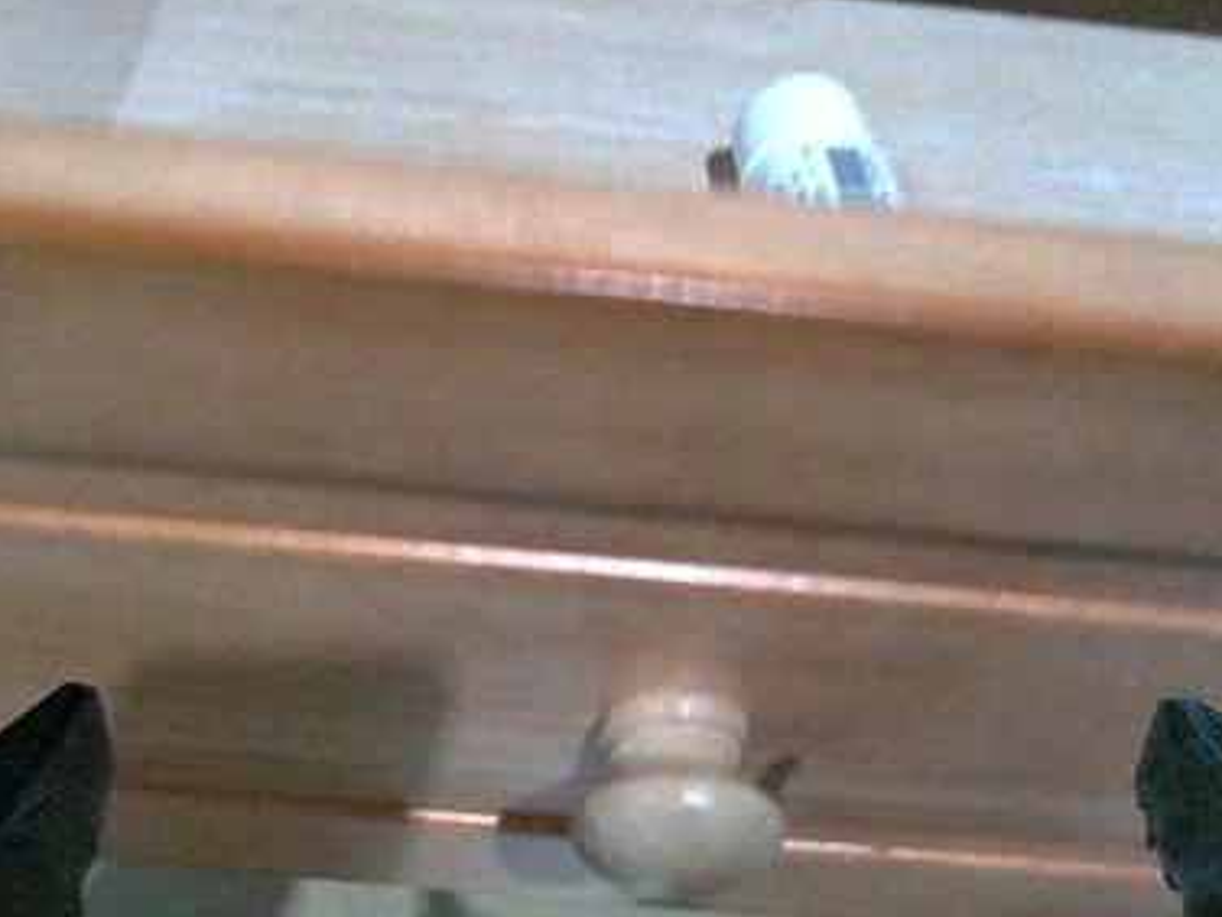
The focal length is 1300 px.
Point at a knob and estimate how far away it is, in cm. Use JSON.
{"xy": [677, 795], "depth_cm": 14.6}
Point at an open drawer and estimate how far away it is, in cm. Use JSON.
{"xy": [440, 421], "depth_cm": 11.9}
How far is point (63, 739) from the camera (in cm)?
9.1
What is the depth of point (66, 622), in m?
0.148
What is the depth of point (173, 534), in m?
0.134
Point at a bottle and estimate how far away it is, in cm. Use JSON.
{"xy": [814, 144], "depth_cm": 25.9}
